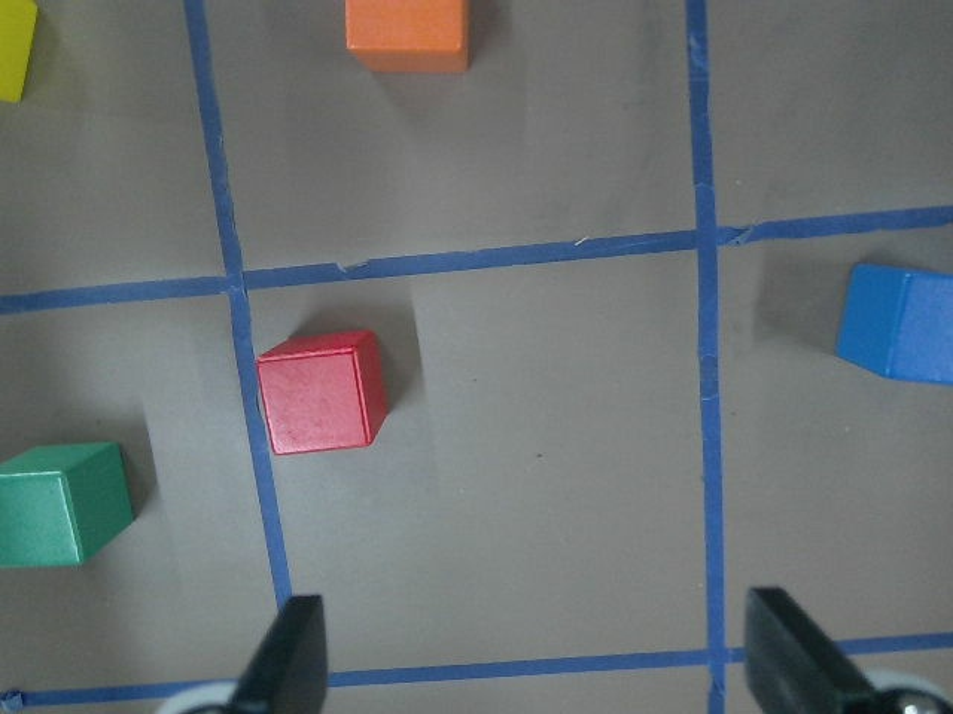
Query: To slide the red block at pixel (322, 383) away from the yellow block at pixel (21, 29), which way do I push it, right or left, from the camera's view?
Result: Right.
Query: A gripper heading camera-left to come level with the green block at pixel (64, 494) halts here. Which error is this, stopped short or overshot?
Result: Stopped short.
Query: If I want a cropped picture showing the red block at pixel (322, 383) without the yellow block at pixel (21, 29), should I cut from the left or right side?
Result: Left.
